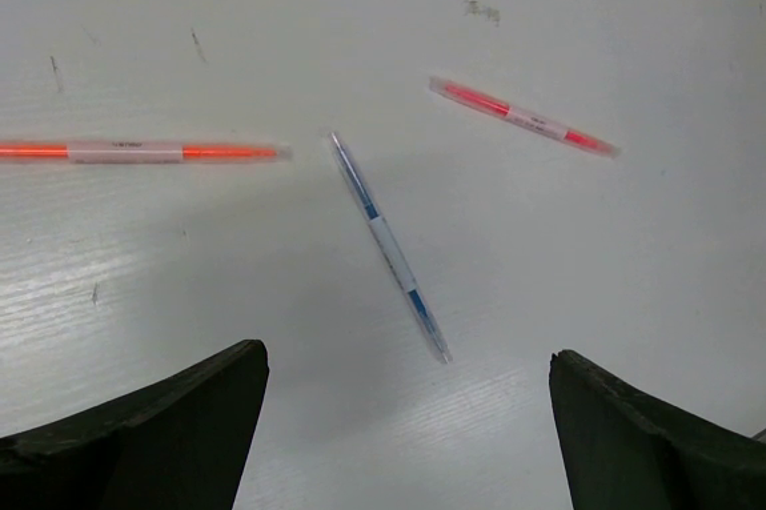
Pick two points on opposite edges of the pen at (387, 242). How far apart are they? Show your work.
Physical size ≈ 15.4 cm
Edge pixels: (331, 133), (448, 362)
Size in pixels = √((448 - 331)² + (362 - 133)²) = 257 px
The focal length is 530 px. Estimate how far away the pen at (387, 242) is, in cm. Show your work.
Depth = focal length · physical size / size in pixels = 530 · 15.4 / 257 = 31.8 cm
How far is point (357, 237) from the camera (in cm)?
30.3
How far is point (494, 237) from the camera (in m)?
0.343
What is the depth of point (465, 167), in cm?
33.1
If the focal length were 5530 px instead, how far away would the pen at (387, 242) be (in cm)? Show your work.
Depth = focal length · physical size / size in pixels = 5530 · 15.4 / 257 = 331.4 cm
